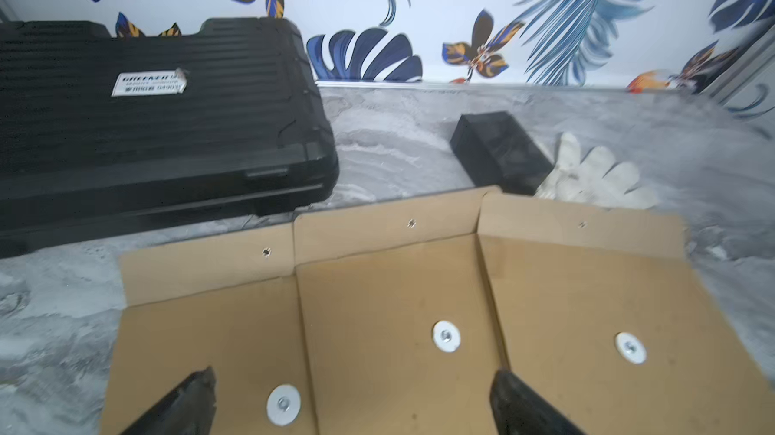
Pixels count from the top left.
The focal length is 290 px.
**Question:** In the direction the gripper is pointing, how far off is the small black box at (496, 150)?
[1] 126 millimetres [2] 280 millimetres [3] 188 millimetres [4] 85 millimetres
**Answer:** 2

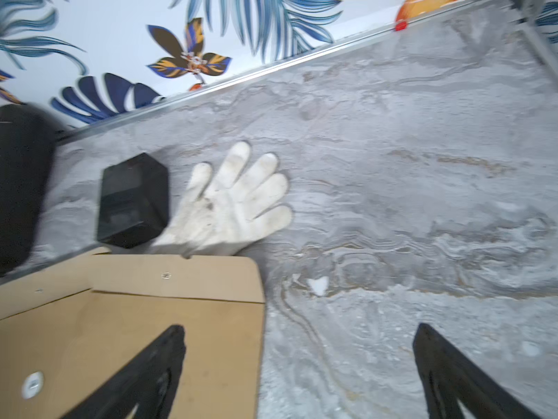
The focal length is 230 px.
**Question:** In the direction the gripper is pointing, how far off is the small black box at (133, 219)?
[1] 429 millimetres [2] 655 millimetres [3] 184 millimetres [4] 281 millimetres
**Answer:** 3

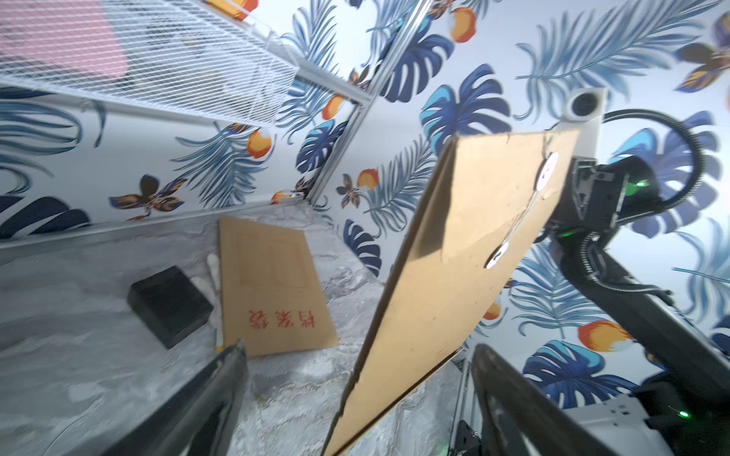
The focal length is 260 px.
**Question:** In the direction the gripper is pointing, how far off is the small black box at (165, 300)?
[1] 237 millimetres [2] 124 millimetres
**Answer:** 1

